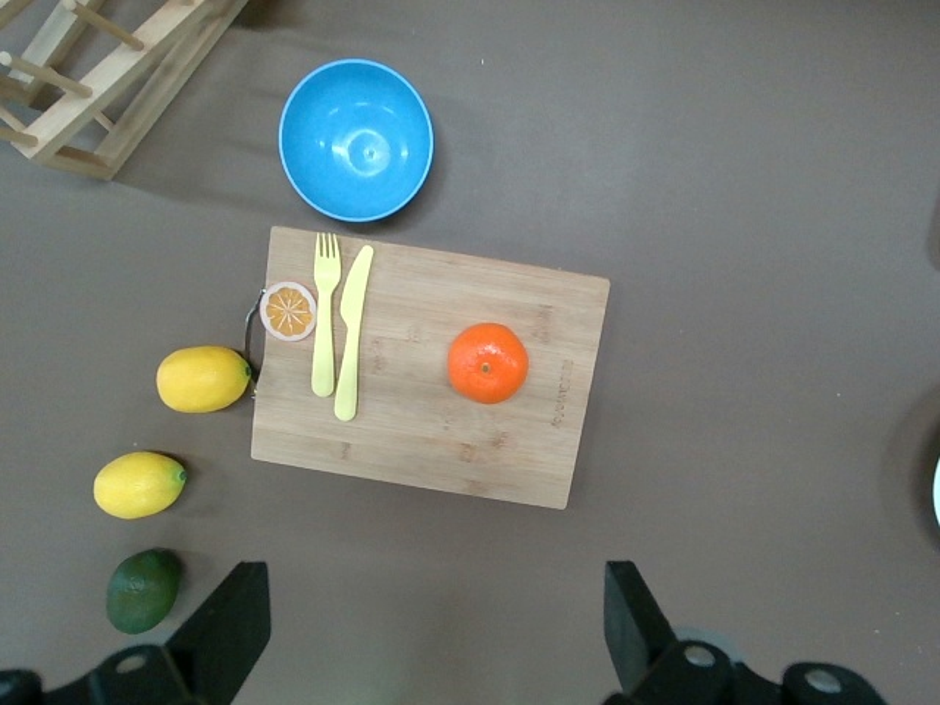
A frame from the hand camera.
The orange located at (488, 360) wider than 5 inches? Nope
The location of the cutting board located at (416, 434): how do I move the orange located at (488, 360) there, using the camera's left/right, up/down and forward/back? Give it in inches. Roughly is fine. Count left and up and forward as positive. [+3, -3, +3]
